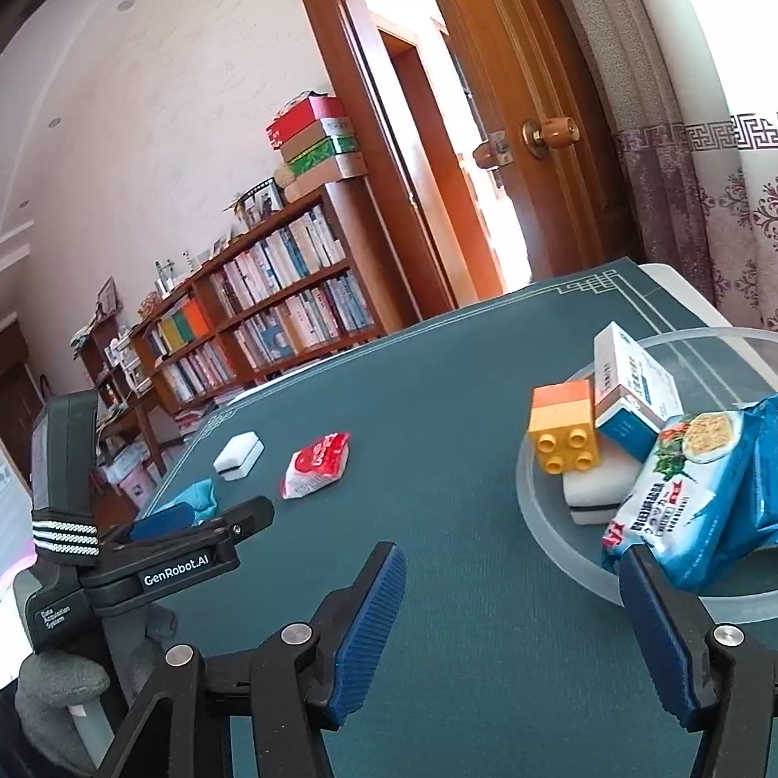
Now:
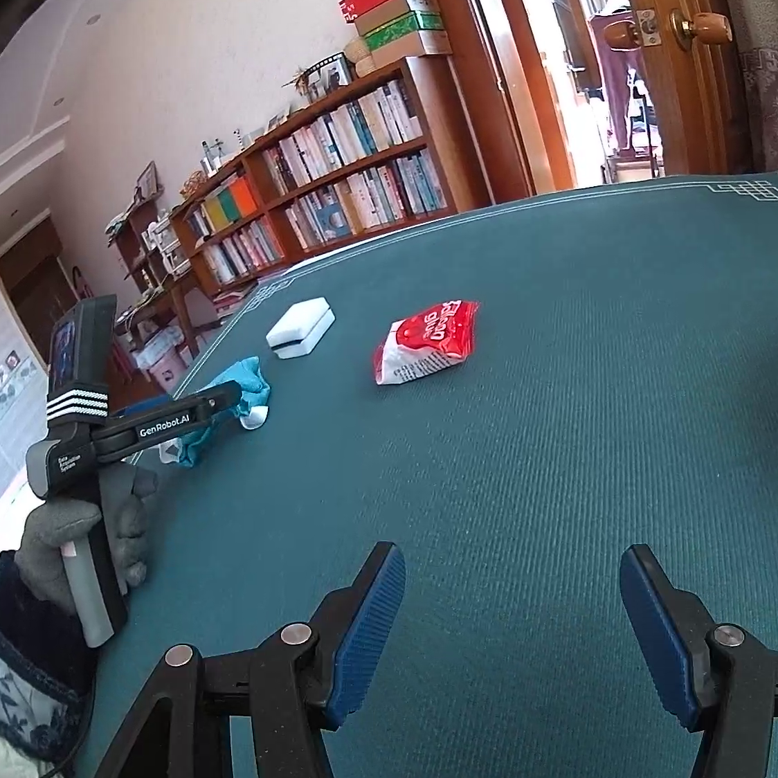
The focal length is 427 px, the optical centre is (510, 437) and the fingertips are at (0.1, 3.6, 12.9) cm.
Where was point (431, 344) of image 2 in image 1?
[314, 468]
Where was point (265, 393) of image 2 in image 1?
[211, 510]
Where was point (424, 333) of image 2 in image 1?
[312, 461]
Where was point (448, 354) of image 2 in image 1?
[325, 475]
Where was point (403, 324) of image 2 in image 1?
[300, 454]
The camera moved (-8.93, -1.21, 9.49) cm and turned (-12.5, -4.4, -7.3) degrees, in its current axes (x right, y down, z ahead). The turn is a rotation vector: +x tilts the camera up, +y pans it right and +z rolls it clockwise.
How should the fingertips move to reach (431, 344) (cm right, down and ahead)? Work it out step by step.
In image 1: (314, 468)
Lens distortion: too large to triangulate
Depth ~ 23.8 cm
Right of the camera ~ -4.5 cm
Down from the camera ~ -5.4 cm
Offset = (right, down, depth) - fingertips = (-4.5, -5.4, 23.8) - (0.1, 3.6, 12.9) = (-4.6, -9.0, 10.9) cm
Between the fingers? no
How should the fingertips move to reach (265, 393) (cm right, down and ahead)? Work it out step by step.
In image 1: (211, 510)
Lens distortion: too large to triangulate
Depth ~ 29.9 cm
Right of the camera ~ -19.5 cm
Down from the camera ~ -3.5 cm
Offset = (right, down, depth) - fingertips = (-19.5, -3.5, 29.9) - (0.1, 3.6, 12.9) = (-19.6, -7.1, 17.0) cm
Between the fingers? no
